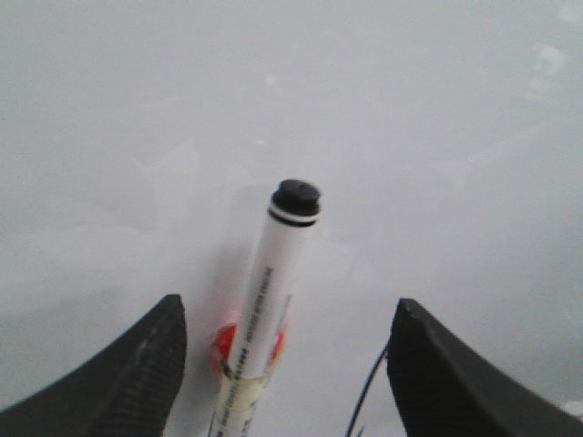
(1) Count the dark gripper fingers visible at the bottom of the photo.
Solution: Two fingers
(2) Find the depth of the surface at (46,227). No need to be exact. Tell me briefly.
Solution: About 121 mm.
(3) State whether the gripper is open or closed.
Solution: It is open
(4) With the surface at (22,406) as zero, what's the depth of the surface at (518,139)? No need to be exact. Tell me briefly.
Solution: By about 106 mm.
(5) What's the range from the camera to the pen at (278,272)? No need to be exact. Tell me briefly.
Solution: 128 mm or so.
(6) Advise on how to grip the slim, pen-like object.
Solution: Gently, around the middle of its barrel
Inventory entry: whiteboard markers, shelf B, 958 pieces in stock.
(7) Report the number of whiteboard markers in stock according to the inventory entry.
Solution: The entry lists 958 pieces in stock.
